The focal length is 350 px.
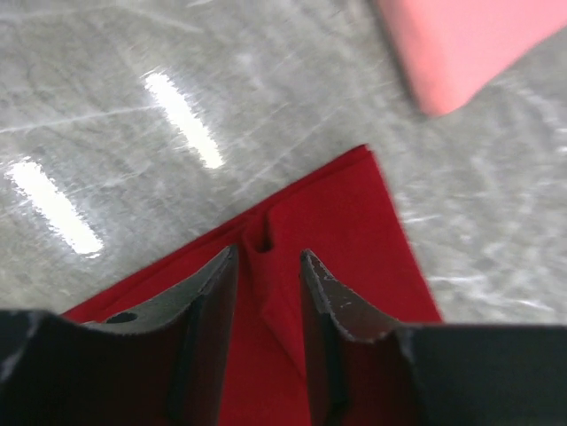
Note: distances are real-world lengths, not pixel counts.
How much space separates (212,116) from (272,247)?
0.084m

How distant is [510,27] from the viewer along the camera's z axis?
0.217 metres

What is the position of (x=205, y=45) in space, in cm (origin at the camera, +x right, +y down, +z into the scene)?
(-4.2, -9.4, 19.2)

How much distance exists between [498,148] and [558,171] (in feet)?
0.226

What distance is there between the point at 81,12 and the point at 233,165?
0.107 metres

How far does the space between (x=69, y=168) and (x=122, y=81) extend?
2.10 inches

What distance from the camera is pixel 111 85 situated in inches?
7.10

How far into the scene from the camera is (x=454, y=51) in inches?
7.96

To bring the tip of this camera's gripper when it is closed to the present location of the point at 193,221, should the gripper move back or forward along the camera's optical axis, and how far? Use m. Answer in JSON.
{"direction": "forward", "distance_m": 0.052}

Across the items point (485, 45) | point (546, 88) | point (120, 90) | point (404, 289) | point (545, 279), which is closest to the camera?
point (120, 90)

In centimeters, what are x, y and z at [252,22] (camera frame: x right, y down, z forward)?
(-1.7, -11.0, 19.7)

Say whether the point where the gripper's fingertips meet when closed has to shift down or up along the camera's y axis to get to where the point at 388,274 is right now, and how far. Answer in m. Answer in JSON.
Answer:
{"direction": "down", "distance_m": 0.024}

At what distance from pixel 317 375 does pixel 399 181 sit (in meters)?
0.185

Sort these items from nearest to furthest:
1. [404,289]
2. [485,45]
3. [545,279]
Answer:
1. [485,45]
2. [404,289]
3. [545,279]

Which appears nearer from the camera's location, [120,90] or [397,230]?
[120,90]

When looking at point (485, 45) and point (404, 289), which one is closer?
point (485, 45)

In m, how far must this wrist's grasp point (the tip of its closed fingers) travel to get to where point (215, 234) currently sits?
0.064

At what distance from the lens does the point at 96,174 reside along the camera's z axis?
0.602 ft

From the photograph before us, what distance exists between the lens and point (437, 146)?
24.4cm

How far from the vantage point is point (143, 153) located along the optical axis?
0.621 feet

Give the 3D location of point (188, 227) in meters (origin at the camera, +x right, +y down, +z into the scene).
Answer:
(-0.054, 0.007, 0.201)

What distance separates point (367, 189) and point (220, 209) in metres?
0.096

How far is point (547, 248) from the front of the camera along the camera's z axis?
0.949 feet

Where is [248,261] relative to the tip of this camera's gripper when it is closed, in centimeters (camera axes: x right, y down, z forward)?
(-1.5, 1.0, 6.1)

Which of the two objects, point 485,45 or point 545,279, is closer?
point 485,45

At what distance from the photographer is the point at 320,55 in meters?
0.211

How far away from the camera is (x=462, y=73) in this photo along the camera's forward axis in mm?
206
